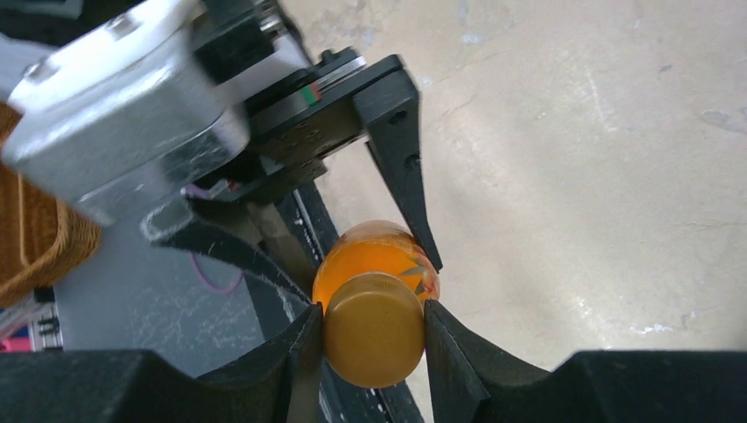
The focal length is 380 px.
### How wide must the gripper open to fit around the orange-brown cap?
27 millimetres

### What does the orange-brown cap measure lengthwise?
40 millimetres

### Which of the wicker basket and the small squat orange bottle is at the greater distance from the camera?
The wicker basket

### How far does the small squat orange bottle located at x=377, y=277 sit from the wicker basket located at x=45, y=233?
771 millimetres

